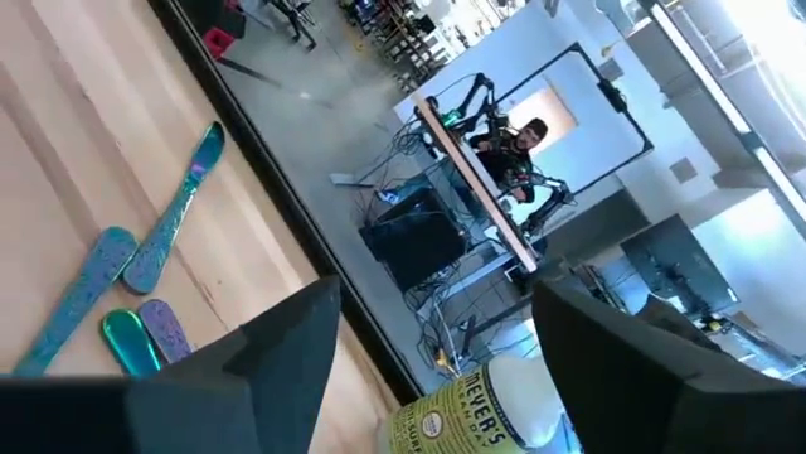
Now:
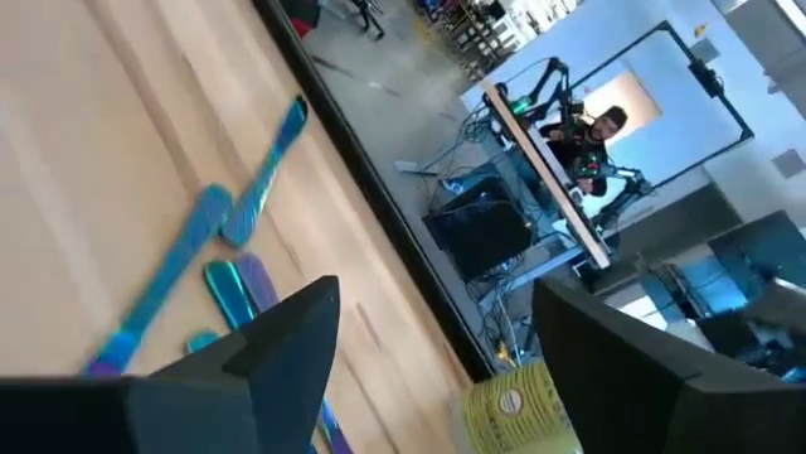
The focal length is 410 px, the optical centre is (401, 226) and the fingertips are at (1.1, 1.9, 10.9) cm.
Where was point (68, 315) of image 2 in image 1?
out of view
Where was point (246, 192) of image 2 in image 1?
[152, 232]
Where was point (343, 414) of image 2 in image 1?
out of view
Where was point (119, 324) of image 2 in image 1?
out of view
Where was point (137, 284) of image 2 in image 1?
[21, 345]
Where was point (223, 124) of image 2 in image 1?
[125, 156]
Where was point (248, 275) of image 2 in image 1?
[154, 324]
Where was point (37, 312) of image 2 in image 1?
out of view
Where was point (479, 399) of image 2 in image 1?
[403, 423]
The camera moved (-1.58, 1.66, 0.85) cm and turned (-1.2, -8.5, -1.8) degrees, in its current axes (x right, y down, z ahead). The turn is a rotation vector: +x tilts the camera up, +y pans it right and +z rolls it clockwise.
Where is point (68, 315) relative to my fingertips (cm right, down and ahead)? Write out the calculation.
In image 1: out of view, so can't triangulate
Depth by eye ≈ 15.9 cm
Right of the camera ≈ -13.1 cm
Down from the camera ≈ 3.5 cm
Offset = (right, down, depth) - fingertips = (-13.1, 3.5, 15.9) - (1.1, 1.9, 10.9) = (-14.2, 1.6, 5.0) cm
Between the fingers? no
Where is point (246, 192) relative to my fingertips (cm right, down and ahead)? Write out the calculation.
In image 1: (152, 232)
Lens distortion: small
Without the rotation = (152, 232) rotated by (1.2, 8.5, 1.8) degrees = (229, 217)
Shift in y = 217 - 192 = 25 px
Pixels from centre = 217 - 226 = -9 px
Depth = (focal length · move down - pixels from centre · move ahead) / shift = (410 · 1.66 - (-9) · 0.85) / 25 = (680.6 - (-7.65)) / 25 = 688.25 / 25 = 27.5 cm
Right of the camera = (x - centre x) · depth / focal length = (246 - 401) · 27.5 / 410 = -10.4 cm
Down from the camera = (y - centre y) · depth / focal length = (192 - 226) · 27.5 / 410 = -2.3 cm
Offset = (right, down, depth) - fingertips = (-10.4, -2.3, 27.5) - (1.1, 1.9, 10.9) = (-11.5, -4.2, 16.6) cm
Between the fingers? no
